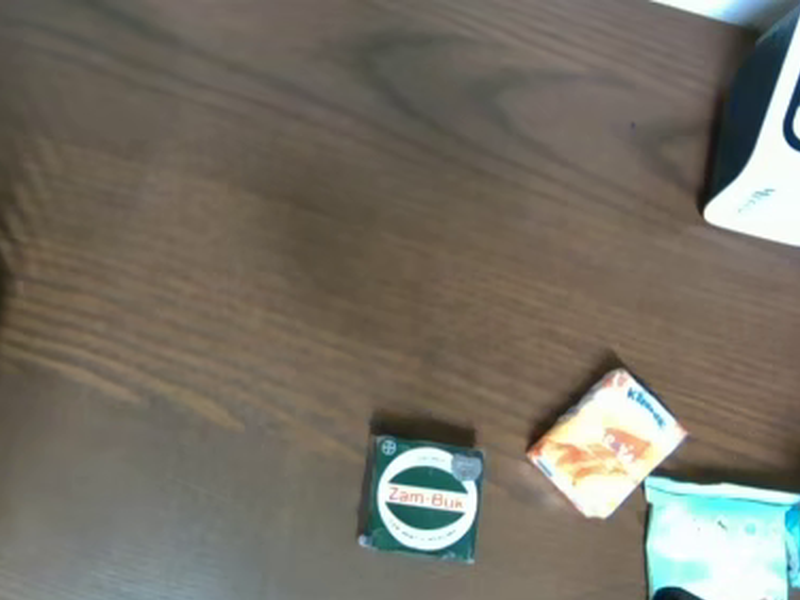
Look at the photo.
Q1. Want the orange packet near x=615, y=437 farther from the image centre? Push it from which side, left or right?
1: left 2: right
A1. 1: left

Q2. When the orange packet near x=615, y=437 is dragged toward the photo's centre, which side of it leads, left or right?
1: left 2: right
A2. 1: left

